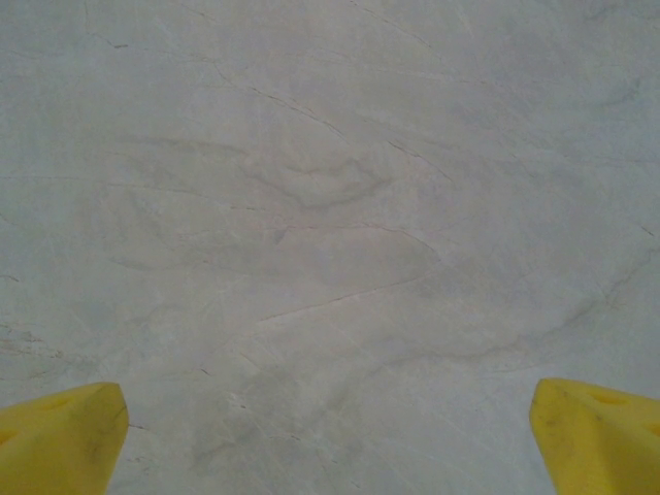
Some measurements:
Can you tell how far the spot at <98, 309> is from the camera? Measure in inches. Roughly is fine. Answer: 9
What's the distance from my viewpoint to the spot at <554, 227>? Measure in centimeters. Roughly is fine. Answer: 28
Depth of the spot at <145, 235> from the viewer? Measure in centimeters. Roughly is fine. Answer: 24
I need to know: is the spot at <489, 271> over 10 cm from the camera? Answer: yep
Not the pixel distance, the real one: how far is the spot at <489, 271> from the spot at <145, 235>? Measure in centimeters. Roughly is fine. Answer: 21
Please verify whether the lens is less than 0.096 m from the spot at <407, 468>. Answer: nope
